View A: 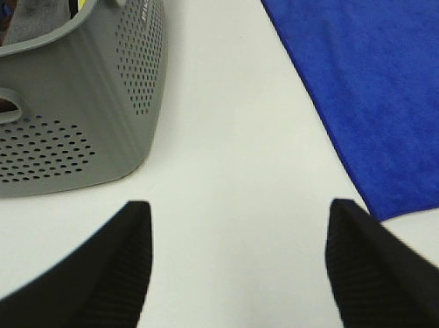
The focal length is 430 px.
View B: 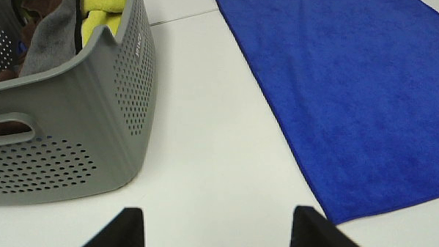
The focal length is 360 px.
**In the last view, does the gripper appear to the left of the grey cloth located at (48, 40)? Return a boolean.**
False

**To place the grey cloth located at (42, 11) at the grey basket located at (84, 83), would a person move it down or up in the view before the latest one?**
down

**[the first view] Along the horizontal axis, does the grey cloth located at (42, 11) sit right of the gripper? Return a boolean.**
False

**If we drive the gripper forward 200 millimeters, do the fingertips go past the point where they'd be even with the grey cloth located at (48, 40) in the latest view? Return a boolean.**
False

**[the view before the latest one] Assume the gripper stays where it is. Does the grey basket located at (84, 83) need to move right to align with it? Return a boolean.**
True

